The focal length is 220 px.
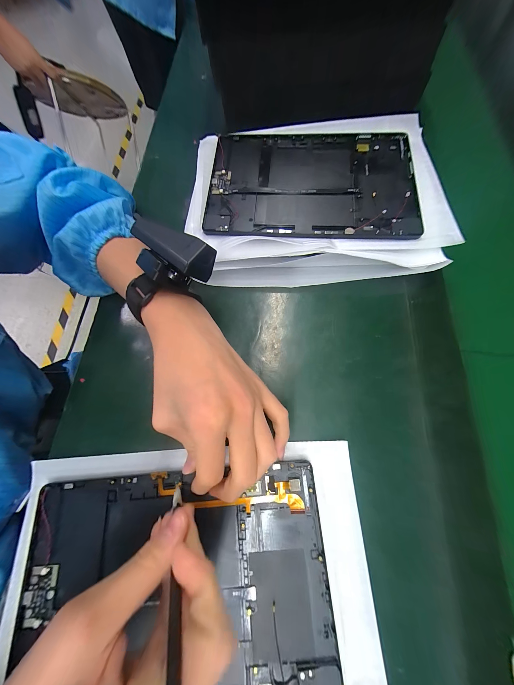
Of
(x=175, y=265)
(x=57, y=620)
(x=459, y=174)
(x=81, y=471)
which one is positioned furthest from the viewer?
(x=459, y=174)

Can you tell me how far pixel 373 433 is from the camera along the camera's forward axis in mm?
201

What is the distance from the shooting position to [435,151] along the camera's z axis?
61.4 centimetres

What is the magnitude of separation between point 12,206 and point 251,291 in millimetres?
225

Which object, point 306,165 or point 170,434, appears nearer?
point 170,434

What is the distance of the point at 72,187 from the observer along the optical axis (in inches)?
8.01

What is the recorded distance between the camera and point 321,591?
174mm

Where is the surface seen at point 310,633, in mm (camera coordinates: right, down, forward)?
(40, 217, 167)

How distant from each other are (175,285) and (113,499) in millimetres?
194

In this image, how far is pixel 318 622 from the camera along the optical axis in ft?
0.553

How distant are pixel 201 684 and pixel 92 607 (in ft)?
0.207

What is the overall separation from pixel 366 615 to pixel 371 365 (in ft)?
0.632

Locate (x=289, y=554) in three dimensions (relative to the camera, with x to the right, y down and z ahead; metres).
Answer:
(0.026, 0.173, 0.182)

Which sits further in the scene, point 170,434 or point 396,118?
point 396,118

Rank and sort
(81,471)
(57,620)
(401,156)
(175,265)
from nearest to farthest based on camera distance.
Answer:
(57,620)
(175,265)
(81,471)
(401,156)

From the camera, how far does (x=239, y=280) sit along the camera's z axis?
0.257 m

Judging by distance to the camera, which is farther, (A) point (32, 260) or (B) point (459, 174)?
(B) point (459, 174)

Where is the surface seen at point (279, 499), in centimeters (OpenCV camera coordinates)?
(1.9, 13.5, 19.3)

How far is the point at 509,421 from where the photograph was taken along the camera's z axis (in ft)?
1.162

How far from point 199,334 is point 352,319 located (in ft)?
0.519

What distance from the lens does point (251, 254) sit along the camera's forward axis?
24.3 centimetres

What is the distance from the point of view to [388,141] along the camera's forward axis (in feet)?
0.873
